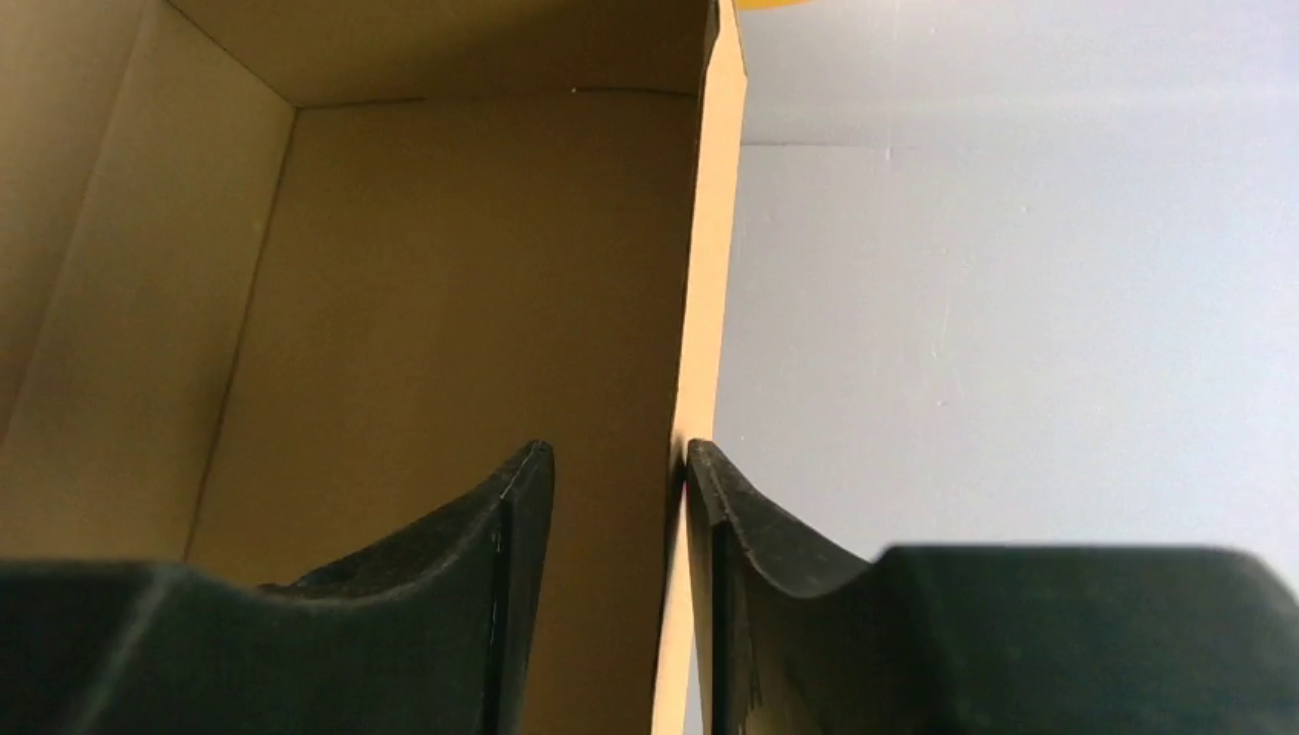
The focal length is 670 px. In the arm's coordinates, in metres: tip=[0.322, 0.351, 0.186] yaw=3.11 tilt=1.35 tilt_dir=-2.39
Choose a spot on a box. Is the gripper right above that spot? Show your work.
Box: at (366, 207)
Spot straight below the gripper: (94, 416)
Error right in the picture ≈ 0.067 m
Error up in the picture ≈ 0.067 m
Picture right, in the arm's axes = (cos(yaw), sin(yaw)) = (cos(3.11), sin(3.11)) = (-1.000, 0.032)
Picture up, in the arm's axes = (-sin(yaw), cos(yaw)) = (-0.032, -1.000)
Move = error right * picture right + error up * picture up = 0.067 * (-1.000, 0.032) + 0.067 * (-0.032, -1.000) = (-0.069, -0.065) m
Target = tip + move = (0.322, 0.351) + (-0.069, -0.065) = (0.253, 0.286) m
Length of the move = sqrt((-0.069)^2 + (-0.065)^2) = 0.095 m
Lined up (within 0.02 m)? 0.095 >= 0.02, so no
